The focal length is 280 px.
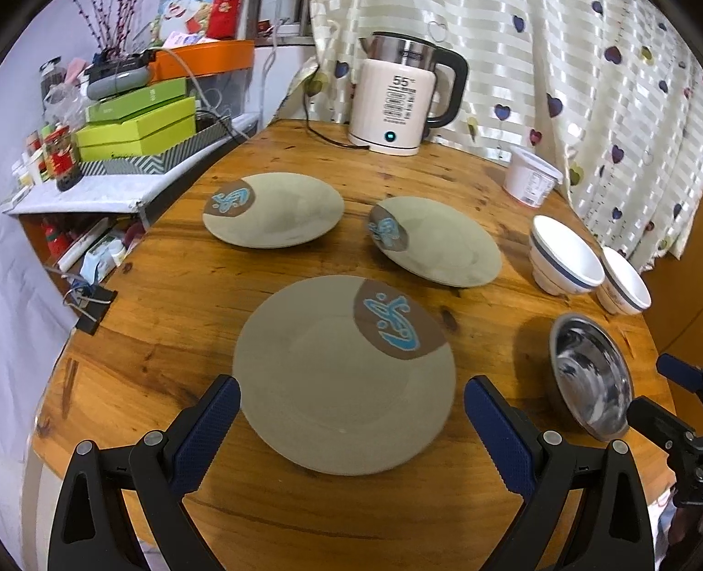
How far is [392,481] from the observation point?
0.14 metres

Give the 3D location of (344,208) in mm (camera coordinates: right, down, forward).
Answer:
(-8, -91, 324)

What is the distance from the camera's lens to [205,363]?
17.4 centimetres

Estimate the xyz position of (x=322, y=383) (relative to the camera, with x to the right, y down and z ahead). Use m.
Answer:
(-0.019, 0.064, 0.175)

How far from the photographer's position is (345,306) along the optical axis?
0.710ft

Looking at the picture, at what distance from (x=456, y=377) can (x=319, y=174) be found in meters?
0.32

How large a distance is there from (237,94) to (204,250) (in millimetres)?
570

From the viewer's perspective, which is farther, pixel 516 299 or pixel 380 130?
pixel 380 130

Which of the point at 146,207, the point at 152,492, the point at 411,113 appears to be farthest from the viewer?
the point at 411,113

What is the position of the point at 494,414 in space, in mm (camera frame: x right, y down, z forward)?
(49, 44, 80)

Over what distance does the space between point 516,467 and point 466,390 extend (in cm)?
4.7

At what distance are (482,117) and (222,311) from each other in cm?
72.9

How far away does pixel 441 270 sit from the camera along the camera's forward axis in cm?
25.8

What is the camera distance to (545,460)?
53 mm

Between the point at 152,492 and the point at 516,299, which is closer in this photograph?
the point at 152,492

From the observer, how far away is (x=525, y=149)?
604 millimetres

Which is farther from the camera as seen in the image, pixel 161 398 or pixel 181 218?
pixel 181 218

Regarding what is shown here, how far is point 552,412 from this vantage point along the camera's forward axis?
0.581 ft

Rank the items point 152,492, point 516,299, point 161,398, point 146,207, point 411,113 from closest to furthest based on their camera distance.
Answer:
point 152,492, point 161,398, point 516,299, point 146,207, point 411,113

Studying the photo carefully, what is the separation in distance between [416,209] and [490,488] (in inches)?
11.48

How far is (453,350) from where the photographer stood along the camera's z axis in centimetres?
21.1

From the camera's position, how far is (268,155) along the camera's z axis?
416 mm

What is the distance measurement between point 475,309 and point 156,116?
538mm
